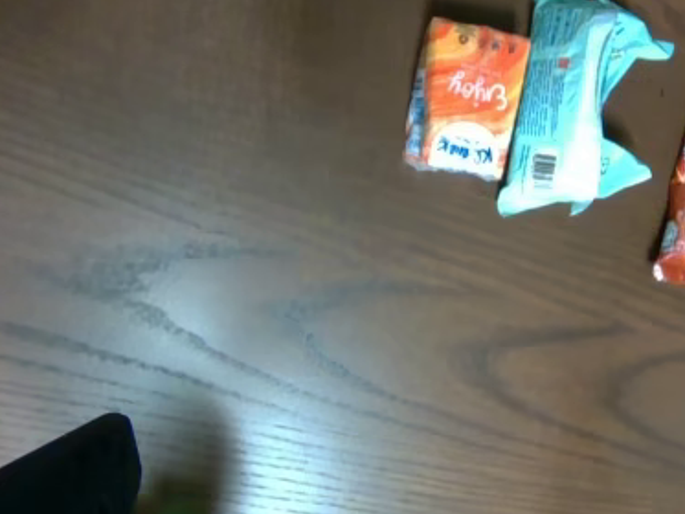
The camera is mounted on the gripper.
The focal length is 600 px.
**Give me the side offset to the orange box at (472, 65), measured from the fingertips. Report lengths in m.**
0.026 right

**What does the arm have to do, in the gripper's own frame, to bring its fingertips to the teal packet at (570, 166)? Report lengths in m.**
0.078 right, 0.032 down, 0.228 forward

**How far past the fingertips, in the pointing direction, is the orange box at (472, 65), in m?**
0.235

